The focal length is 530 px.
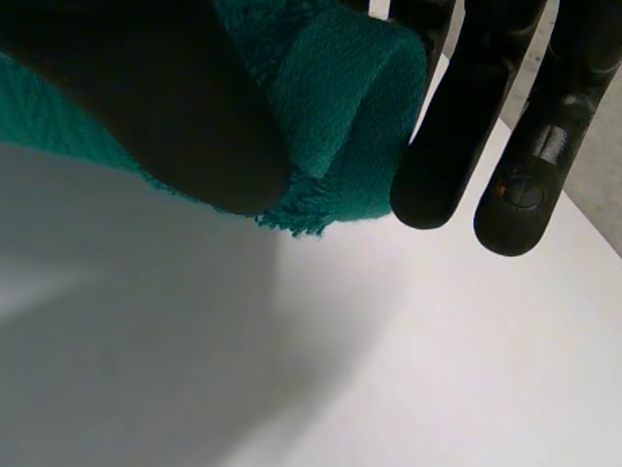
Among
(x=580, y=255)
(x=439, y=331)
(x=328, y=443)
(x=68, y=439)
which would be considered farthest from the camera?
(x=580, y=255)

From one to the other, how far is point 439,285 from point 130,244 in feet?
0.602

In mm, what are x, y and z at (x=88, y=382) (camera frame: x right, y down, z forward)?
(-66, 44, 161)

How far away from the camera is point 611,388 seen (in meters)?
0.377

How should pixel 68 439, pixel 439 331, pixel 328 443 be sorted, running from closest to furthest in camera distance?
1. pixel 68 439
2. pixel 328 443
3. pixel 439 331

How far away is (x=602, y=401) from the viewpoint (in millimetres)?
353

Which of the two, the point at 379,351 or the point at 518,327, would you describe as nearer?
the point at 379,351

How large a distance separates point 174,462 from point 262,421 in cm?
3.5

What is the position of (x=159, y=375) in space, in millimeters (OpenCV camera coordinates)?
(-49, 46, 175)

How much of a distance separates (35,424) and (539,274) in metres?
0.372

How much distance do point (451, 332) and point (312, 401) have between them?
0.114 metres

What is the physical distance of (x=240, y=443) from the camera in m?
0.177

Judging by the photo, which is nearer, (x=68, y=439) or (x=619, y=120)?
(x=68, y=439)

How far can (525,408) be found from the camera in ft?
0.944

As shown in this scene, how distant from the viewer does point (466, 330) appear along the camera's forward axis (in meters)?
0.298

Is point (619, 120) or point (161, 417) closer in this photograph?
point (161, 417)

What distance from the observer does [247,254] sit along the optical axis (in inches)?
9.13

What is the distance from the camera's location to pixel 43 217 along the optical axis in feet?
0.609

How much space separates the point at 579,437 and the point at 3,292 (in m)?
0.308

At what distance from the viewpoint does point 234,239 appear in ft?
0.763

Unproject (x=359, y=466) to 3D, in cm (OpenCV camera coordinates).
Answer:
(1.8, 8.8, 19.8)

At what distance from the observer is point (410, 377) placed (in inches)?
9.68

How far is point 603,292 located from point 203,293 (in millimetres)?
439
